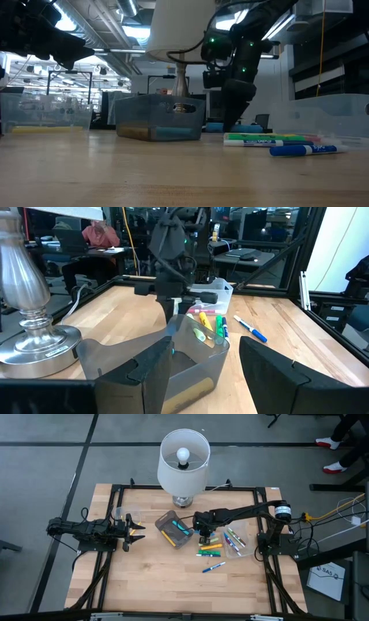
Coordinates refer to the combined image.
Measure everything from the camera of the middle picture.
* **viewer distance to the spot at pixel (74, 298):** 54.9 cm
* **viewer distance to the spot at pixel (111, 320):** 48.8 cm
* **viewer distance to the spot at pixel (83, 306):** 54.7 cm
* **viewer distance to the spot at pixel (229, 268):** 105.2 cm
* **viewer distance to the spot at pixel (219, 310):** 55.8 cm
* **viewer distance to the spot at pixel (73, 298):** 55.6 cm
